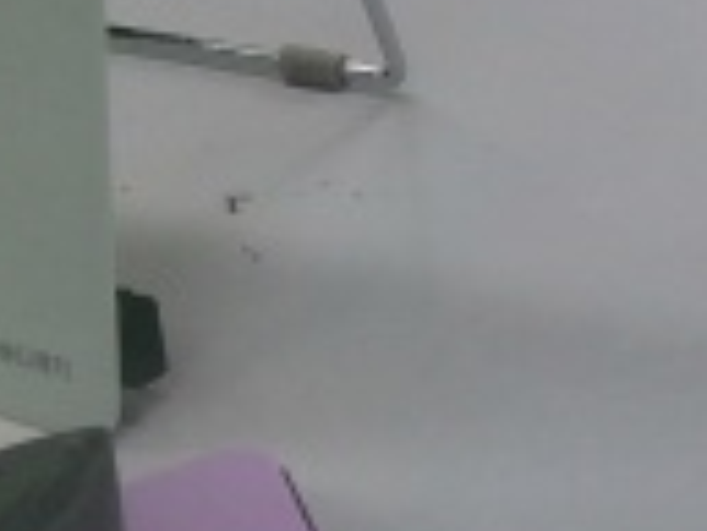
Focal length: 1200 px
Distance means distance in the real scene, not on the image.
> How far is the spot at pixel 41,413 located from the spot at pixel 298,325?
Best guess: 5.3 centimeters.
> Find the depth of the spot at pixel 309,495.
The spot at pixel 309,495 sits about 21.4 centimeters away.
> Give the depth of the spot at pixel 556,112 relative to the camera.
31.2 centimeters from the camera.
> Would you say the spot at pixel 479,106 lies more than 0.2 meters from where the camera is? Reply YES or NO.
YES
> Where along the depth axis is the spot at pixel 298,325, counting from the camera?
Around 25.6 centimeters.
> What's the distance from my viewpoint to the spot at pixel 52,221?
It's 22.6 centimeters away.
